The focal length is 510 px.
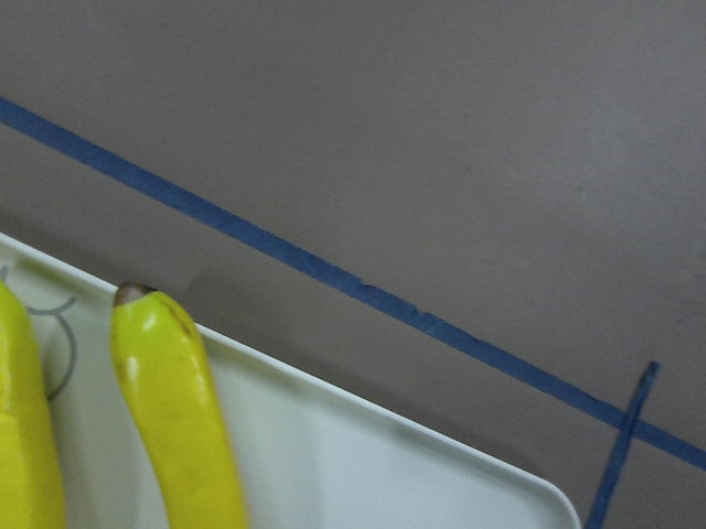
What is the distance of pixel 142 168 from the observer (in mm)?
227

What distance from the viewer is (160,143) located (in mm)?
230

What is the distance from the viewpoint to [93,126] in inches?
8.82

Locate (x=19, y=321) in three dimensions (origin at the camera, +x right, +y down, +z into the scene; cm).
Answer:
(-12.3, 2.0, 18.8)

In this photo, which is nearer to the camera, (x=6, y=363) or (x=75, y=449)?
(x=6, y=363)

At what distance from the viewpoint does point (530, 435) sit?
10.13 inches

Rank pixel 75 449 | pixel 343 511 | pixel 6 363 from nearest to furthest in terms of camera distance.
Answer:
pixel 6 363 → pixel 75 449 → pixel 343 511

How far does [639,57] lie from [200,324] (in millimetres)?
284

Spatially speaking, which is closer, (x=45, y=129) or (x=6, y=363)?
(x=6, y=363)

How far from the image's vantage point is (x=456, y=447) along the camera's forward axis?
240mm

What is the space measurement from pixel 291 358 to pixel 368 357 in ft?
0.12

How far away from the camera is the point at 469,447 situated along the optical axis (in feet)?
0.79

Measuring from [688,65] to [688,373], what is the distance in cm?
18.1

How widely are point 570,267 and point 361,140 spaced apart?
0.13m

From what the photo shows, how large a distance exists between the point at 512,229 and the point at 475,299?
42mm

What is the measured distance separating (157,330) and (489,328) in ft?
0.51

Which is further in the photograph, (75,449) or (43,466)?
(75,449)

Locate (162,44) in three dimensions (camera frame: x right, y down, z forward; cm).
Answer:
(-8.7, -10.2, 23.5)

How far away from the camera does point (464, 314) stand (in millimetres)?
255

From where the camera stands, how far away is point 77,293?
0.704 ft

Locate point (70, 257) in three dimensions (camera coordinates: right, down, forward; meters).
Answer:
(-0.120, -0.004, 0.217)

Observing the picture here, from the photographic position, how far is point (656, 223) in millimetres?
288

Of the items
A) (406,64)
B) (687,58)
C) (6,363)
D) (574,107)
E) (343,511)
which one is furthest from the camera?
(687,58)
